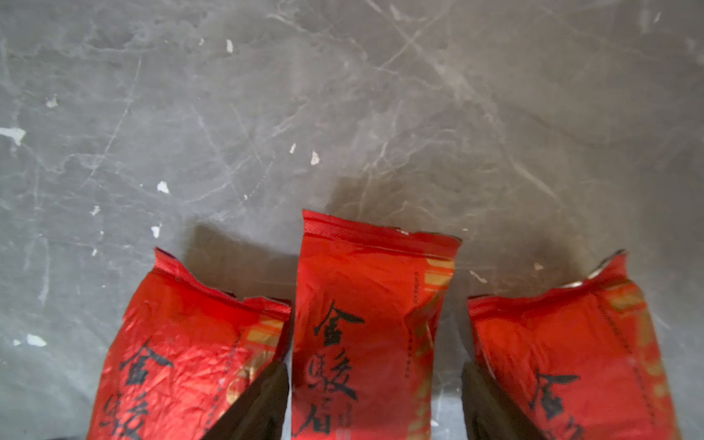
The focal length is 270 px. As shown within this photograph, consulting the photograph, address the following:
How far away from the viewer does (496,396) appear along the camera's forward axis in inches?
3.03

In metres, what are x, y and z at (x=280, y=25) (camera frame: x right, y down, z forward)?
(-0.029, -0.074, 0.112)

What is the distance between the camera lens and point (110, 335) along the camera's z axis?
5.05 inches

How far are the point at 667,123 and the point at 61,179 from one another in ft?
0.835

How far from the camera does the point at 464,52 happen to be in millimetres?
105

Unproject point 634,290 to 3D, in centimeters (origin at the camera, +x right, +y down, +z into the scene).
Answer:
(9.8, 2.3, 8.5)

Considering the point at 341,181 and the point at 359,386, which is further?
the point at 341,181

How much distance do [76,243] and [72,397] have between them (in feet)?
0.221

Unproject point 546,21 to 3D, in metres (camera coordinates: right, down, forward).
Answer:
(0.077, -0.073, 0.101)

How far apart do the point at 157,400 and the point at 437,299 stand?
103 mm

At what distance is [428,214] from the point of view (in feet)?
0.361

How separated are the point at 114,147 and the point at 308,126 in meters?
0.084

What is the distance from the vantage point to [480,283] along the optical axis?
11.0 cm

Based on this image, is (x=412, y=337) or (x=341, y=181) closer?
(x=412, y=337)

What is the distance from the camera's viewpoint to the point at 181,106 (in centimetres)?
11.8

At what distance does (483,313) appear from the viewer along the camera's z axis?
0.312ft

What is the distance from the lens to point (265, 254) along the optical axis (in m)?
0.118

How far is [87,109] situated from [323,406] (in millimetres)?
149

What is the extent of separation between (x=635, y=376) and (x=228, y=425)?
0.126 metres

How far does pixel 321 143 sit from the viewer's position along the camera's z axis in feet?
0.370
